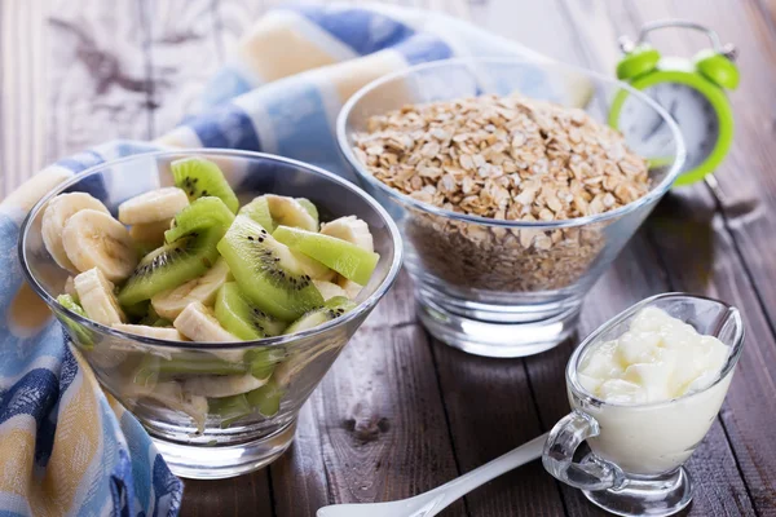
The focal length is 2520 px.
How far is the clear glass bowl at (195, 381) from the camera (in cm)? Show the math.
Edge pixels: (19, 261), (401, 261)
Actual size ≈ 13.2 cm
Apparent size = 401 − 19 = 382 px
Distance = focal length × actual size / apparent size = 2520 × 13.2 / 382 = 87.1 cm
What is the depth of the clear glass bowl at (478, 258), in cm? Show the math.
Edge pixels: (340, 145), (685, 147)
Actual size ≈ 13.0 cm
Apparent size = √((685 − 340)² + (147 − 145)²) = 345 px
Distance = focal length × actual size / apparent size = 2520 × 13.0 / 345 = 95.0 cm
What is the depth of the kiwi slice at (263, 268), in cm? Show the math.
Edge pixels: (234, 219), (305, 314)
Actual size ≈ 4.0 cm
Apparent size = √((305 − 234)² + (314 − 219)²) = 119 px
Distance = focal length × actual size / apparent size = 2520 × 4.0 / 119 = 84.7 cm
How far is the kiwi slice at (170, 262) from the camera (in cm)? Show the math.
Edge pixels: (118, 291), (216, 245)
Actual size ≈ 3.7 cm
Apparent size = √((216 − 118)² + (291 − 245)²) = 108 px
Distance = focal length × actual size / apparent size = 2520 × 3.7 / 108 = 86.3 cm
